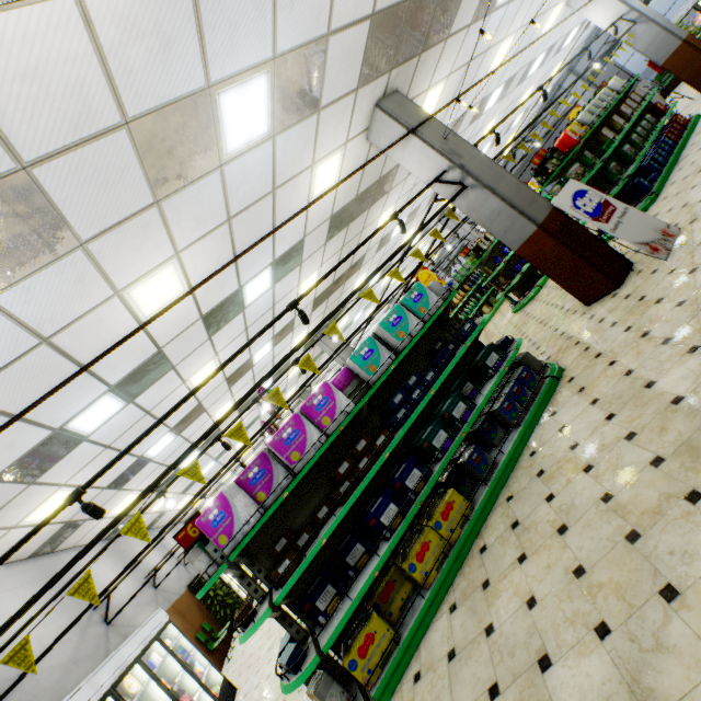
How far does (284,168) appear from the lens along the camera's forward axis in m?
5.20

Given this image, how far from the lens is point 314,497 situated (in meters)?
4.23

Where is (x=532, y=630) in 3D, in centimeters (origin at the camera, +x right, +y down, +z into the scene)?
(127, 195, 245)

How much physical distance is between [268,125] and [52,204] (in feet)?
8.46

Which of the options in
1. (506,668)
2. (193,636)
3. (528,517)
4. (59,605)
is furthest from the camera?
(193,636)

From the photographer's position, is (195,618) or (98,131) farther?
(195,618)

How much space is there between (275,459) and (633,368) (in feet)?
13.0

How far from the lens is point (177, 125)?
134 inches

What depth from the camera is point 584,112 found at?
312 inches

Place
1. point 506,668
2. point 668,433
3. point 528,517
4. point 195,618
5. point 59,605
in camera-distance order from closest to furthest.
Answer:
point 506,668, point 668,433, point 528,517, point 59,605, point 195,618

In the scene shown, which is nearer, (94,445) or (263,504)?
(263,504)

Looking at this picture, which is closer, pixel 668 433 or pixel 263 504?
pixel 668 433

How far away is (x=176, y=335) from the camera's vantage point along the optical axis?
5977mm

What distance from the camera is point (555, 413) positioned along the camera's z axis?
4340 millimetres

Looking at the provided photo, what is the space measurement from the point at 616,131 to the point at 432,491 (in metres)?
9.63

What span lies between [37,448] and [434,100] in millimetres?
9913

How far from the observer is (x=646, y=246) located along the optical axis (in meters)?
4.89

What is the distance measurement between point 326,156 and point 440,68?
11.4 ft

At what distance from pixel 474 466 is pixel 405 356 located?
69.8 inches

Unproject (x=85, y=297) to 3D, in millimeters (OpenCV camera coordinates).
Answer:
(-2961, -595, 3924)

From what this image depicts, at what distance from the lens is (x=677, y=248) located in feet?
15.7

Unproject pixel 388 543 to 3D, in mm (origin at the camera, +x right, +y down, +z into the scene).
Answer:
(397, 2031, 3682)

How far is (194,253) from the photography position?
4.89 meters
